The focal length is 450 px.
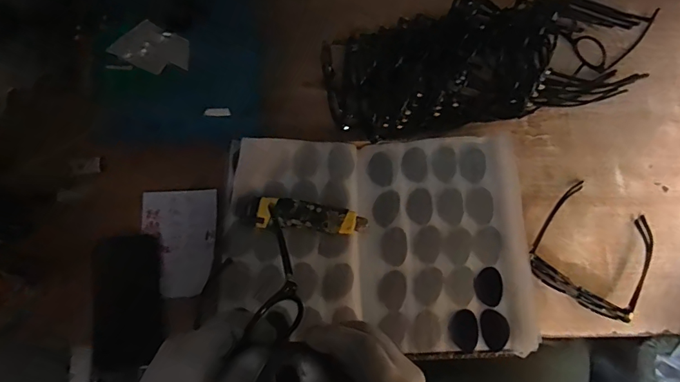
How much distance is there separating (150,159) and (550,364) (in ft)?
1.99

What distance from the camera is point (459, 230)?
589 millimetres

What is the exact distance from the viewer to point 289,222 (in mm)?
580

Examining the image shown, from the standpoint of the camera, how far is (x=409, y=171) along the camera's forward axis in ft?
2.02

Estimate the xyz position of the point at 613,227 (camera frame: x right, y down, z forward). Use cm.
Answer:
(39.2, 5.2, 63.1)

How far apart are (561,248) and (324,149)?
0.36 meters

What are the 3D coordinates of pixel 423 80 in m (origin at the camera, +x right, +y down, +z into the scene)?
(0.118, -0.155, 0.638)

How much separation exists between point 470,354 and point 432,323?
59mm

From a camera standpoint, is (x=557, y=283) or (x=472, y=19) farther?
(x=472, y=19)

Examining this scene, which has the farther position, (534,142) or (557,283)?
(534,142)

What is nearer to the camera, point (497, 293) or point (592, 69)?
point (497, 293)

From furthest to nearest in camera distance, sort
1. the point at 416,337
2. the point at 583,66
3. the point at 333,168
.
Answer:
the point at 583,66 > the point at 333,168 > the point at 416,337

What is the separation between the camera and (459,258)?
579 millimetres

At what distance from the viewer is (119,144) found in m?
0.66

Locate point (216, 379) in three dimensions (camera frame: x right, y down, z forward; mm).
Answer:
(-89, 136, 330)

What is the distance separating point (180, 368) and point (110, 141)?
1.427 feet

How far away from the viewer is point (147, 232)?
62.8 cm

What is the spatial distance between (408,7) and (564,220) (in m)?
0.48

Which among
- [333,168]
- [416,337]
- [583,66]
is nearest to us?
[416,337]

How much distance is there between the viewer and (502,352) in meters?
0.55

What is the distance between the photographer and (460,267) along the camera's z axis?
0.57 meters

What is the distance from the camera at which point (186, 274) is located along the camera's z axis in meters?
0.60

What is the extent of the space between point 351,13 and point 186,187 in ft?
1.35
